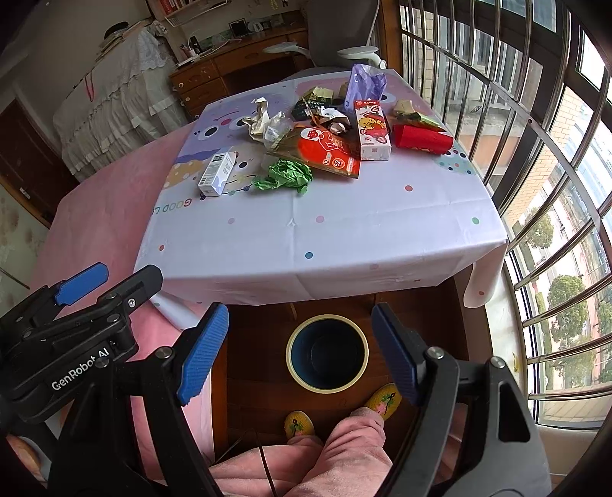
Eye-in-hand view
Q: Camera-to-point at [321, 208] range? Roughly is fine.
A: ~37 cm.
Q: Where in the image can you see any table?
A: [344, 244]
